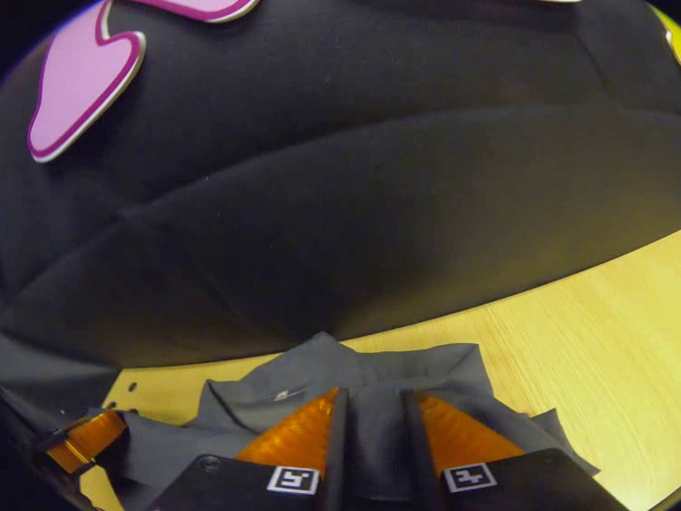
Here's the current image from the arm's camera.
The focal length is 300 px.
Q: Report the depth value at point (x=362, y=100). Tell me briefly.
A: 5.0 in, roughly.
Q: Which one is farther, camera-wise: point (x=145, y=280) or point (x=569, y=428)? Answer in a sentence.
A: I'd go with point (x=145, y=280).
Q: i need the depth for point (x=165, y=352)
Tell me briefly.
A: Approximately 12.5 in.
Q: Find the distance between point (x=420, y=412) and the camera. Tell me briefly.
A: Close to 4.2 in.
Q: Pick the farther one: point (x=239, y=460) or point (x=392, y=170). Tell me briefly.
A: Point (x=392, y=170), by depth.
Q: Find the distance between point (x=392, y=170) and point (x=145, y=280). Tell me briefly.
A: Estimated: 8.7 in.
Q: In three-dimensional space, how far apart are point (x=420, y=412) and point (x=239, y=460)? Tell me briefly.
A: Straight line: 3.1 in.
